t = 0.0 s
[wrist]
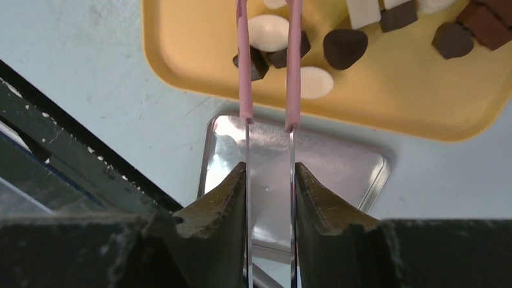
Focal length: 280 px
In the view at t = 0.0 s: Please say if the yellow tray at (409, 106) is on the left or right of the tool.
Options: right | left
right
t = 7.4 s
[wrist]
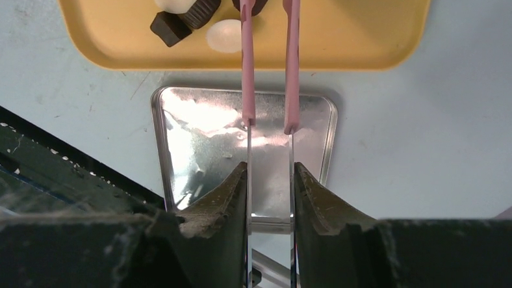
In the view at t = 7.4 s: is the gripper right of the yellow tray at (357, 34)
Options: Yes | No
No
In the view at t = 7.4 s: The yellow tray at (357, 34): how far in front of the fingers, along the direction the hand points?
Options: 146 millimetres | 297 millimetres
146 millimetres
